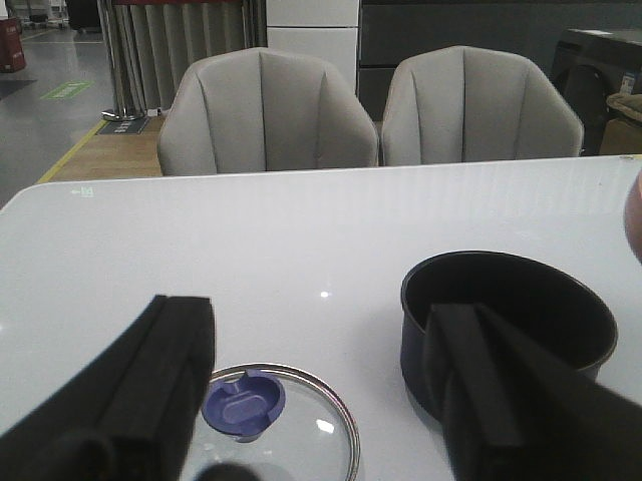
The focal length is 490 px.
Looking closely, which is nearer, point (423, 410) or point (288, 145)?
point (423, 410)

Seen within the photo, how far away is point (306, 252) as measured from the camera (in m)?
0.66

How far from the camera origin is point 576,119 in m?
1.14

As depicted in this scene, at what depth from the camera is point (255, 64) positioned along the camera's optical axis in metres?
1.15

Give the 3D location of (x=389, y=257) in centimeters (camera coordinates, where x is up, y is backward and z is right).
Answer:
(-5.1, -65.1, 9.0)

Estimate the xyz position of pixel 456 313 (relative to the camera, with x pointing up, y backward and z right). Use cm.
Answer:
(-2.0, -10.4, 2.8)

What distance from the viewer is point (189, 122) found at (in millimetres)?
1058

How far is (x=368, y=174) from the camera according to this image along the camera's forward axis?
0.91m

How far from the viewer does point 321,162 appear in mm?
1167

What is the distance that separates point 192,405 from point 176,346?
0.044 ft

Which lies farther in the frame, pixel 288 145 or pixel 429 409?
pixel 288 145

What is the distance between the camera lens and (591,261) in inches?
25.49

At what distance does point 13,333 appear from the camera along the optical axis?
1.691ft

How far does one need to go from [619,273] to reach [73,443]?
2.267ft

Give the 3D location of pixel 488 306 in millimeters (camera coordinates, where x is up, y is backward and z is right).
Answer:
(-88, -495, 166)

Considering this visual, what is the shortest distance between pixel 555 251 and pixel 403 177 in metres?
0.30

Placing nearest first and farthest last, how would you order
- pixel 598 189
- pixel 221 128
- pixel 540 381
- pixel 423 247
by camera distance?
pixel 540 381 → pixel 423 247 → pixel 598 189 → pixel 221 128

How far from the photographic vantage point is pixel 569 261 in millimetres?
647

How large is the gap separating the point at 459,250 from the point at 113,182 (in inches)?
23.16

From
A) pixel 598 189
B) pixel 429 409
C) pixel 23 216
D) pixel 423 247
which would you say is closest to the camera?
pixel 429 409

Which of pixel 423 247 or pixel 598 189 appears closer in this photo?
pixel 423 247

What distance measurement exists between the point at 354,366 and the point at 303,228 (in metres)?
0.29

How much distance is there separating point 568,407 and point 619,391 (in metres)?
0.45
